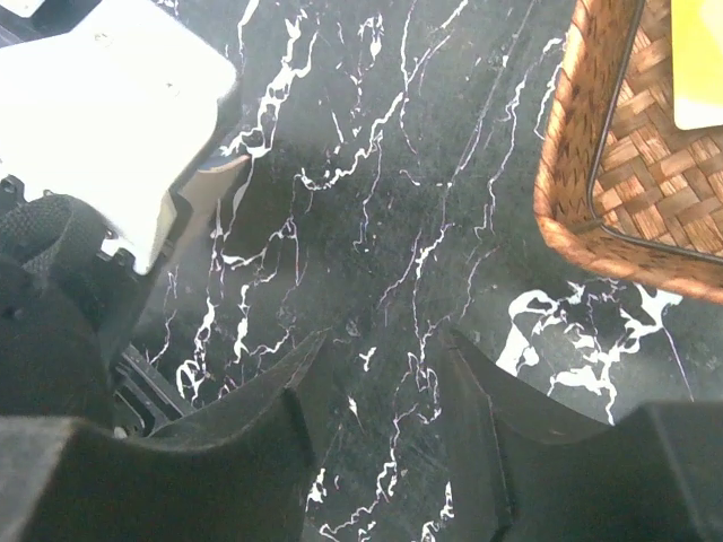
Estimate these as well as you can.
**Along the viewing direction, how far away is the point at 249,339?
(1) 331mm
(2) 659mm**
(1)

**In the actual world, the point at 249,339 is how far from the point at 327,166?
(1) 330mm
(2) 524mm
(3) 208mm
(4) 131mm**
(4)

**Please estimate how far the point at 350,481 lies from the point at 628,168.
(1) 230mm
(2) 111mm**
(1)

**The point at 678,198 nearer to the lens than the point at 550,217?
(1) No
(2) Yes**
(1)

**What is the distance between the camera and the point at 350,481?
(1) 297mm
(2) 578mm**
(1)

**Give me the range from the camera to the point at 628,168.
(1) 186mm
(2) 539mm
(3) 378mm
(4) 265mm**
(1)

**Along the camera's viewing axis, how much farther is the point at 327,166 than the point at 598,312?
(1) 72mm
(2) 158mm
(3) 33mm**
(1)

